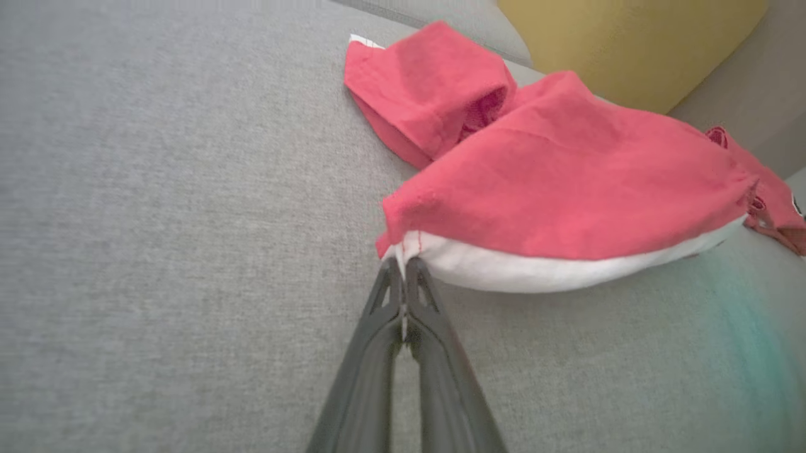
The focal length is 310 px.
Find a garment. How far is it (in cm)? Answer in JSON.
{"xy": [572, 190], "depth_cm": 15.7}
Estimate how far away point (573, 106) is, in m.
0.173
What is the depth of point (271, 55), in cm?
19.4
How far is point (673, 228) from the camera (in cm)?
15.4
